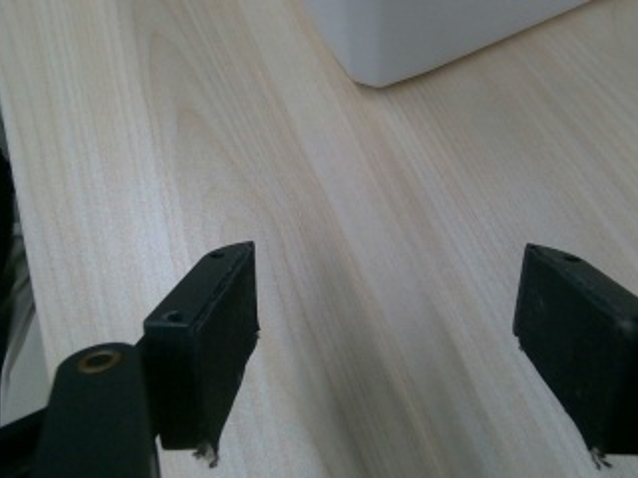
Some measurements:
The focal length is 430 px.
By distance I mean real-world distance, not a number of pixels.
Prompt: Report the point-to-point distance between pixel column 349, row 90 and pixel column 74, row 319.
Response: 5.1 inches

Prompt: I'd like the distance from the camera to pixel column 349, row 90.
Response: 6.7 inches

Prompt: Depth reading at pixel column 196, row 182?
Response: 6.4 inches

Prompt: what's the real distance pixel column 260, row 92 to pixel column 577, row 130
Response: 4.8 inches

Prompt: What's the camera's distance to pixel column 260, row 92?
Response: 6.8 inches

